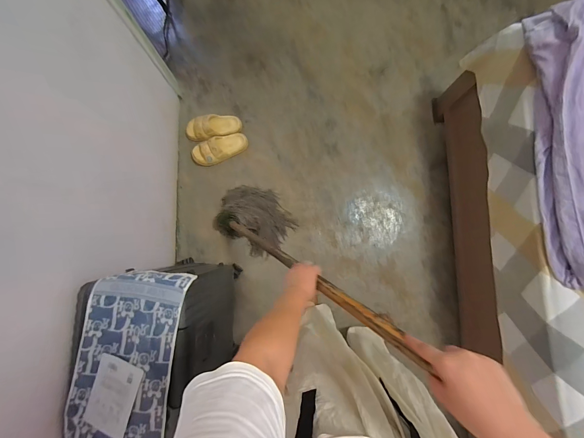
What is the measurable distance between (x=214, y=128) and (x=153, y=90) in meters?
0.288

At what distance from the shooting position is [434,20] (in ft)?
4.623

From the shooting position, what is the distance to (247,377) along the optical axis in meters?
0.278

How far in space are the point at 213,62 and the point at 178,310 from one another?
4.114ft

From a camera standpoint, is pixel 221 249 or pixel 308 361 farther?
pixel 221 249

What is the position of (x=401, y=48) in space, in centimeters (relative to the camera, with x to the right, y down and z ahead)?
(55.0, -86.0, 139.1)

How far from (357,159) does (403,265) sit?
1.793 ft

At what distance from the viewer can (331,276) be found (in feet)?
4.287

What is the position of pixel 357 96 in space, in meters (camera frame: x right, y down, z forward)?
(0.325, -0.606, 1.361)

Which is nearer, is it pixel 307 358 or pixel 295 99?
pixel 307 358

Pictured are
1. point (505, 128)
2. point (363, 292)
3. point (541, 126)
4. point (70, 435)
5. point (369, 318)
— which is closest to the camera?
point (369, 318)

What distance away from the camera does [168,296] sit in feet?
2.171

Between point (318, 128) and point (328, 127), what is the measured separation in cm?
5.0

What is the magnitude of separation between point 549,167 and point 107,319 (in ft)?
4.105

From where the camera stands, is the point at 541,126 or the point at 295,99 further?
the point at 295,99

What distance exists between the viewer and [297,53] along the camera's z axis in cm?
138.0

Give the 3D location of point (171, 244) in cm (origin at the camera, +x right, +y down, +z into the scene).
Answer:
(-53.9, 11.5, 123.0)

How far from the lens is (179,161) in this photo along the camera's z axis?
4.277 ft

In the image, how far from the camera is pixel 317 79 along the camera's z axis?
4.493 ft

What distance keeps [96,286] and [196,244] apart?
65.4 cm

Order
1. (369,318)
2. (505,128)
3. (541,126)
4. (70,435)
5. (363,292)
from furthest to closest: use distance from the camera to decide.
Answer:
1. (363,292)
2. (505,128)
3. (541,126)
4. (70,435)
5. (369,318)

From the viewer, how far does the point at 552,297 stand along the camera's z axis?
2.609 ft

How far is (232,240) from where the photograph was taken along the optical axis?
128.2cm
